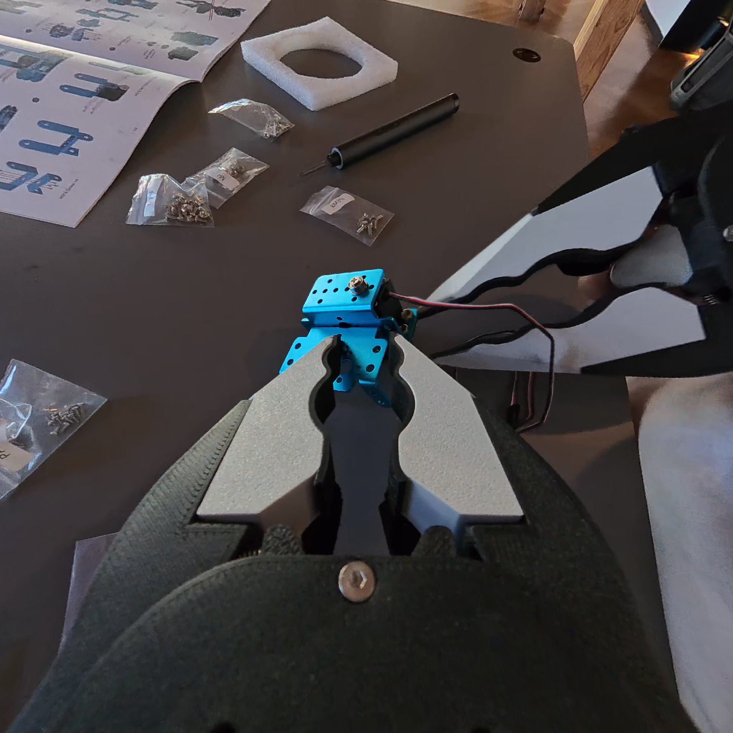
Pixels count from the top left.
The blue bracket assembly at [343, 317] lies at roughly 15.4 cm from the camera.
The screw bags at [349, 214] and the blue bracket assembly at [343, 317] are 12.8 cm apart.
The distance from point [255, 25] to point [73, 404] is 46.8 cm.
